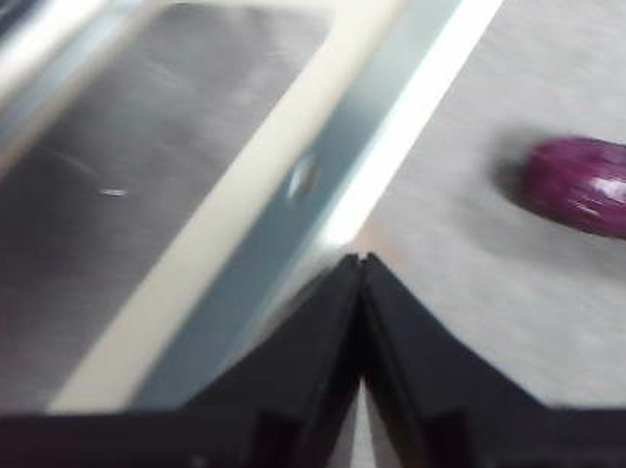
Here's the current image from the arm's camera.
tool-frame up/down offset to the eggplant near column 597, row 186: Down by 4.6 cm.
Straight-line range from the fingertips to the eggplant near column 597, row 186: 18.5 cm.
